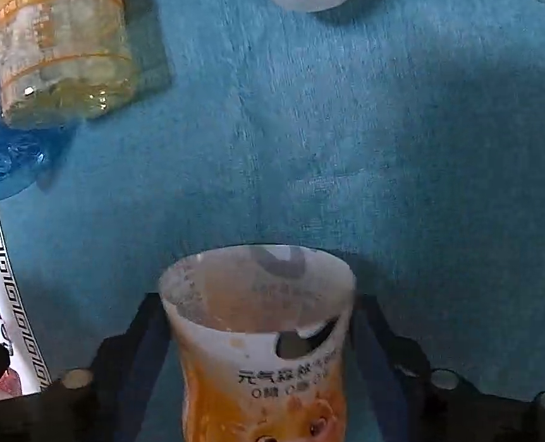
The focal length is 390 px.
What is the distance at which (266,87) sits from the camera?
13.3 centimetres

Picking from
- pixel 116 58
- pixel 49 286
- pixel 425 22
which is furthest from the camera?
pixel 49 286

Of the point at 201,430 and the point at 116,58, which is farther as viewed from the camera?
the point at 116,58

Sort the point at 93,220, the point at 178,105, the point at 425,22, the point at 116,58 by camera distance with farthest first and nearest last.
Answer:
the point at 93,220 → the point at 178,105 → the point at 116,58 → the point at 425,22

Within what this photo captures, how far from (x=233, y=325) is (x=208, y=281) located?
18 mm

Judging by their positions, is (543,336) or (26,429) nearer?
(26,429)

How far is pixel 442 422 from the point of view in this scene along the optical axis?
0.218 feet

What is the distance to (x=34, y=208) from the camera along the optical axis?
0.216 metres

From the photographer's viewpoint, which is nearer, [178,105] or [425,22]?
[425,22]

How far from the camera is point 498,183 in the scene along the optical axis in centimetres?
10.8

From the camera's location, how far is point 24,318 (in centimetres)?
26.3

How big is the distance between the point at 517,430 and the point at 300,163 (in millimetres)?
107

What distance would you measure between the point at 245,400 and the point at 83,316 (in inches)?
6.38

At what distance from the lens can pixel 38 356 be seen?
0.880ft

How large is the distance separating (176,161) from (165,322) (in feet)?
0.237

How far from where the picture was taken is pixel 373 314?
0.107 m

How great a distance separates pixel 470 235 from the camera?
0.116 meters

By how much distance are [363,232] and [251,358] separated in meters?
0.060

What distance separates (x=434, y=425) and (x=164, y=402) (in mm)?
176

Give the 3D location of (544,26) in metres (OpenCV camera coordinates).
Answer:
(0.086, -0.060, 0.088)

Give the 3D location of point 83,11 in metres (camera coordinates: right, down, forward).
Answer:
(-0.069, -0.077, 0.115)

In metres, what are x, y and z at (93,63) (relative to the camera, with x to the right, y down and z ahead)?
(-0.065, -0.057, 0.122)

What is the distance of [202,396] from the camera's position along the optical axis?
105 millimetres
